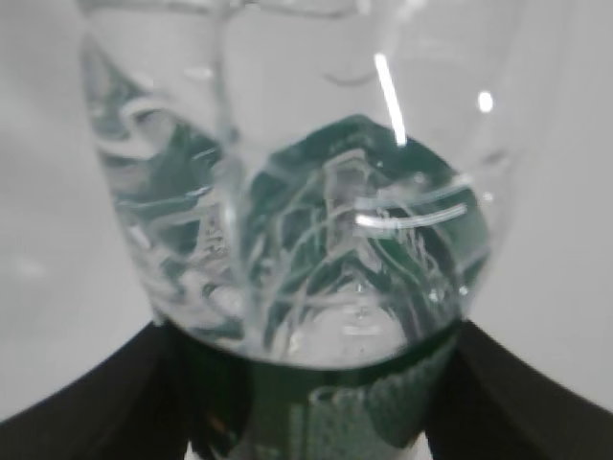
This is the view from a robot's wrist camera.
Estimate the distance that separates the surface at (58, 379) and the surface at (79, 411). Answer in millimetres.
Answer: 173
What is the distance between the camera and the surface at (152, 408)? Answer in millimetres.
Answer: 79
Please determine whether the surface at (99, 301) is closer to the camera than the surface at (479, 352).
Answer: no
Depth estimate for the surface at (58, 379), please. Answer in millimetres.
Answer: 214
How far does the camera sit from the surface at (98, 331)? Answer in millimetres.
Answer: 230
What distance is there between the surface at (98, 331) and the surface at (99, 301)? Answer in millimetres.
Answer: 15
What is the distance between the camera and the surface at (79, 411)? Answer in millimetres.
Answer: 68
